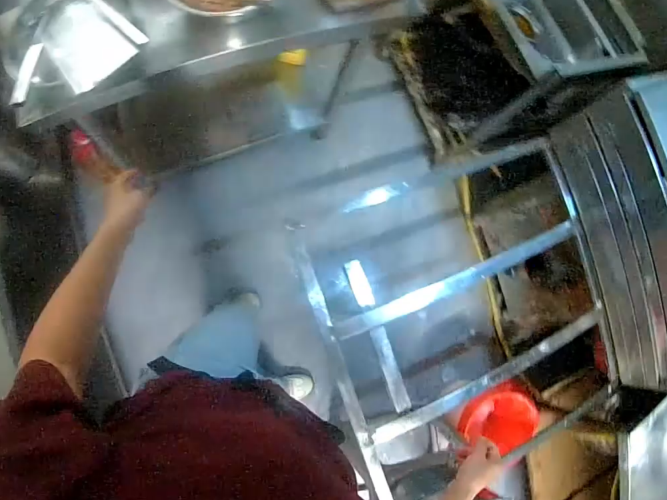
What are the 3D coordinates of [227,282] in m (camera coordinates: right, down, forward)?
(-0.379, 0.118, 1.444)

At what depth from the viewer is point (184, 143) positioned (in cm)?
137.2

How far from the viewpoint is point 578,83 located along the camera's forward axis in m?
0.799

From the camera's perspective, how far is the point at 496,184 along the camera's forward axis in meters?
1.226

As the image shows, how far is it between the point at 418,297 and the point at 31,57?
2.727ft

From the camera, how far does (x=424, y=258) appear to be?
4.881 feet

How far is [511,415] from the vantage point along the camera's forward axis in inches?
47.38

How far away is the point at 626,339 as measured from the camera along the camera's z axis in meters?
0.758

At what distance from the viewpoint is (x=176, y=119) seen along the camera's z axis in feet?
4.331

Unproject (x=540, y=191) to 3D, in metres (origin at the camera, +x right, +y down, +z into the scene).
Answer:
(0.574, -0.153, 1.020)

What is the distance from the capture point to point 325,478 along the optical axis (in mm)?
319

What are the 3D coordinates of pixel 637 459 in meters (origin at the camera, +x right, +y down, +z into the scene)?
(0.763, 0.534, 0.709)

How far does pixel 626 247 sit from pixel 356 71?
110.7 cm

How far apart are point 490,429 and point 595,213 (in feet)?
2.699

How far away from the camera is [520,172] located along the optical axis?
3.506ft
